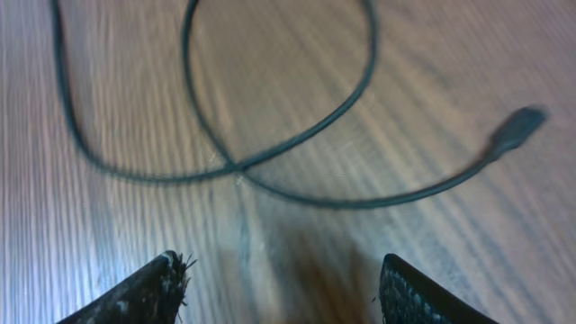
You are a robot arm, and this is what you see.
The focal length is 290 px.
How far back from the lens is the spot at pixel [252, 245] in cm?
Approximately 13.9 cm
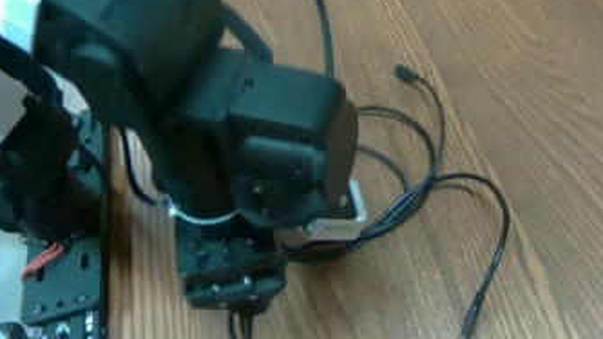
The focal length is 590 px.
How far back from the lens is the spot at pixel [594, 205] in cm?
Approximately 50.2 cm
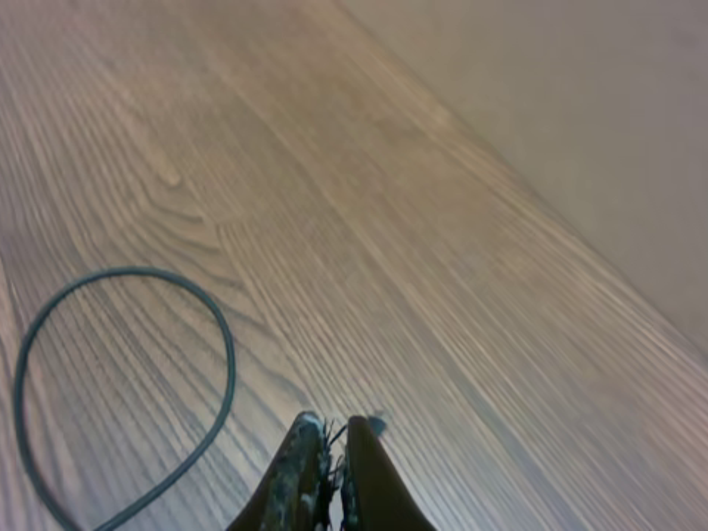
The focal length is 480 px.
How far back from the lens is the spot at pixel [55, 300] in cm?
Approximately 27.5 cm
